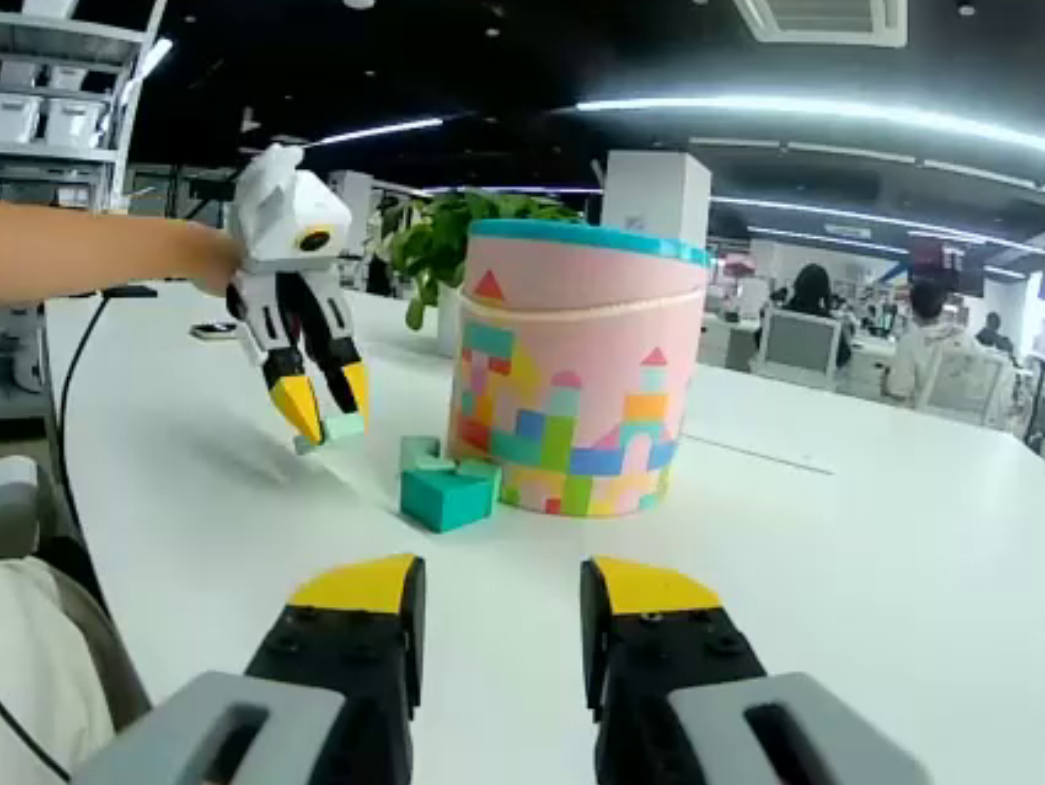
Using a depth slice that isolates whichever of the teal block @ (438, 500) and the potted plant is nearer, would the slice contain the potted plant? no
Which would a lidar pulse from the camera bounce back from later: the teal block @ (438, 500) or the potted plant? the potted plant
